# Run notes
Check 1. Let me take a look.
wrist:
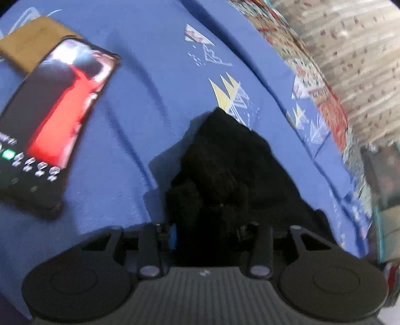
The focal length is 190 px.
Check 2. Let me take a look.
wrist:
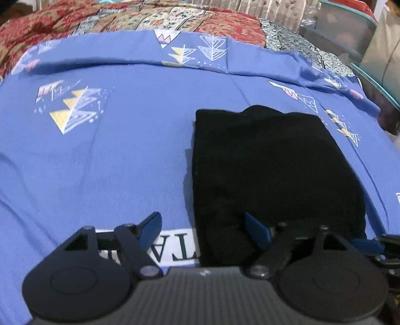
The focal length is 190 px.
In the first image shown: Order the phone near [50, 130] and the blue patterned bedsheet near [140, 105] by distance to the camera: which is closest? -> The phone is closest.
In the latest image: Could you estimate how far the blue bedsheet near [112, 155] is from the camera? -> Maybe 208 mm.
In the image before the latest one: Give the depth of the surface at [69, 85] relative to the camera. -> Maybe 106 mm.
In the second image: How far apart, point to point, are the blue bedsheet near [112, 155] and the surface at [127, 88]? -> Somewhere around 178 mm.
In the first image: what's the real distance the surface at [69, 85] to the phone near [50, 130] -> I'd say 42 mm.
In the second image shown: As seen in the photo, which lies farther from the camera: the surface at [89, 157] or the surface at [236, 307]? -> The more distant is the surface at [89, 157].
